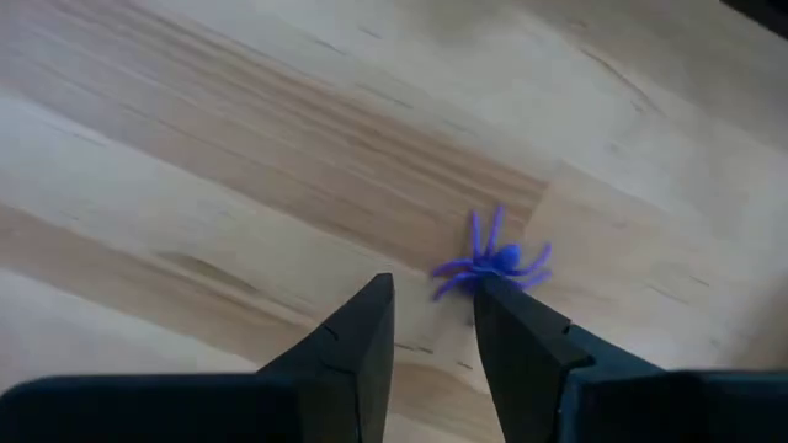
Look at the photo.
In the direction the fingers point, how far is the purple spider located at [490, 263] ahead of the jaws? 0.007 metres.
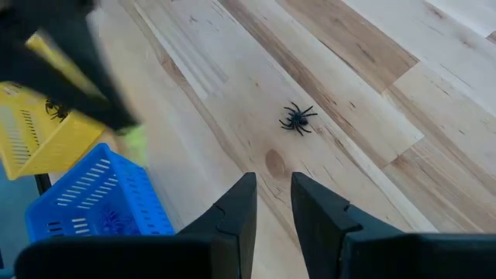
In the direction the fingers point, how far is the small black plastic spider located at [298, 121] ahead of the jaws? 0.130 metres.
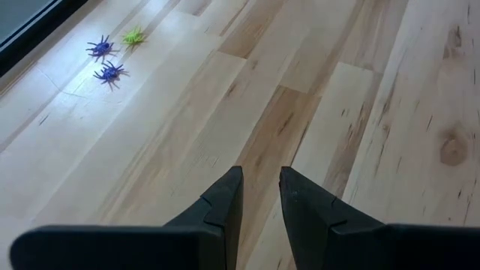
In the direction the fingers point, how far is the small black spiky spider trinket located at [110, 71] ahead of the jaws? 0.190 metres.
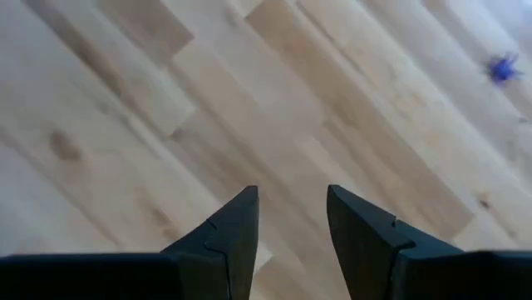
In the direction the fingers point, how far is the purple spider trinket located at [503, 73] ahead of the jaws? 0.174 metres.
